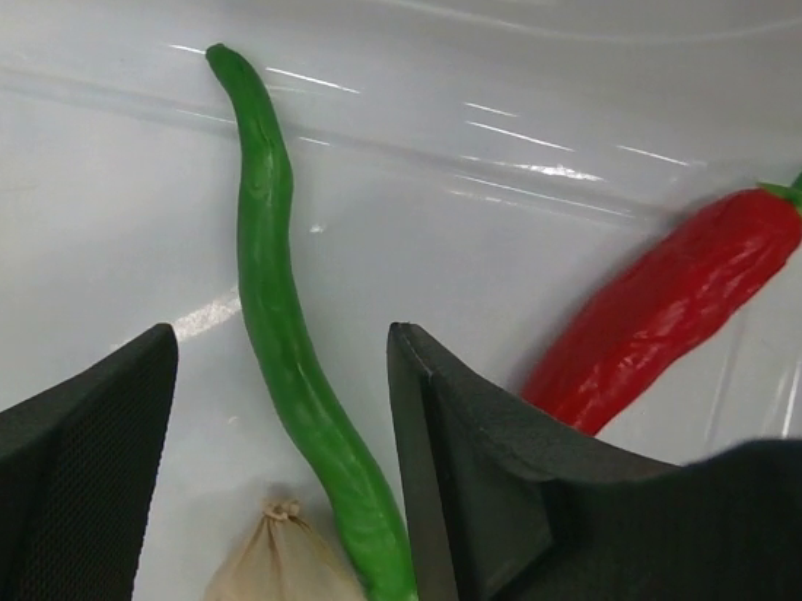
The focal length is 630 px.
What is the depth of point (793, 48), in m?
0.20
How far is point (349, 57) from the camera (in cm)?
20.8
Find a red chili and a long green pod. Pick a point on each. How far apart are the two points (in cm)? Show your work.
Red chili: at (672, 298), depth ≈ 18.2 cm
Long green pod: at (317, 425), depth ≈ 19.8 cm
Offset in the image plane ≈ 11.1 cm
Depth offset = 19.8 − 18.2 = 1.6 cm
Total distance = √(offset in the image plane² + depth offset²) = √(11.1² + 1.6²) = 11.2 cm
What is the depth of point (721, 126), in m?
0.20
